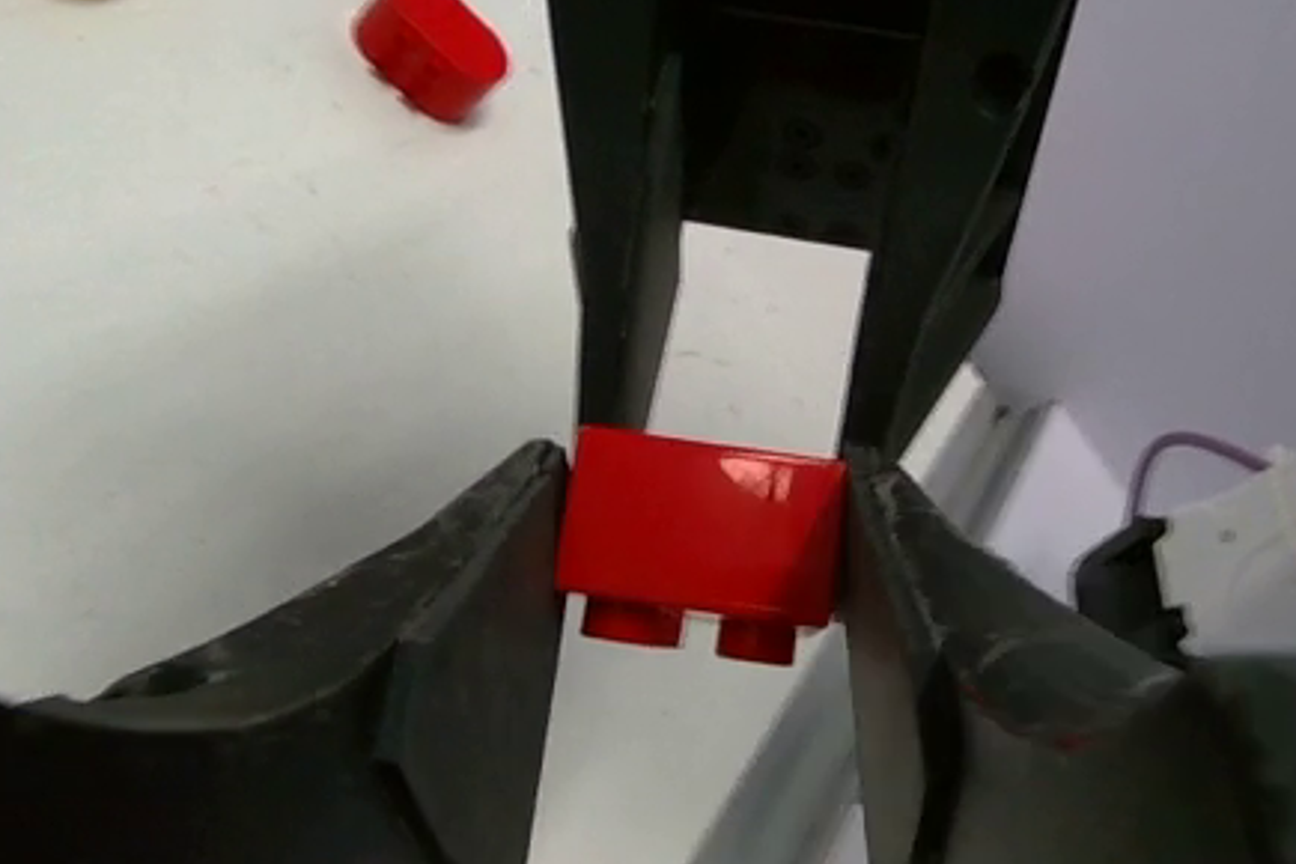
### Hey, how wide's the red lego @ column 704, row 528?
0.8 in.

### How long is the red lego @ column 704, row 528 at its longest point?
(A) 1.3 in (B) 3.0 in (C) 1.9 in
A

